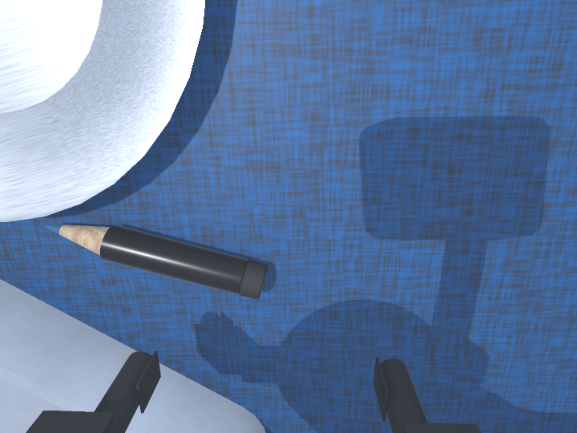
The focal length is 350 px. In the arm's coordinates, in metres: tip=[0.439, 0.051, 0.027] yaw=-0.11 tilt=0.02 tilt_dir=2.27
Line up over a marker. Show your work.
Marker: at (169, 257)
Spot straight below the gripper: (275, 299)
Offset right in the image ≈ -0.043 m
Offset up in the image ≈ 0.027 m
Image right, in the arm's axes = (cos(yaw), sin(yaw)) = (cos(-0.11), sin(-0.11)) = (0.994, -0.110)
Image up, in the arm's axes = (-sin(yaw), cos(yaw)) = (0.110, 0.994)
Move = offset right × image right + offset up × image up = -0.043 × (0.994, -0.110) + 0.027 × (0.110, 0.994) = (-0.040, 0.032) m
Goal = tip + move = (0.439, 0.051) + (-0.040, 0.032) = (0.399, 0.083) m
Distance to move = √((-0.040)² + 0.032²) = 0.051 m
Lined up already (within 0.02 m)? 0.051 ≥ 0.02, so no
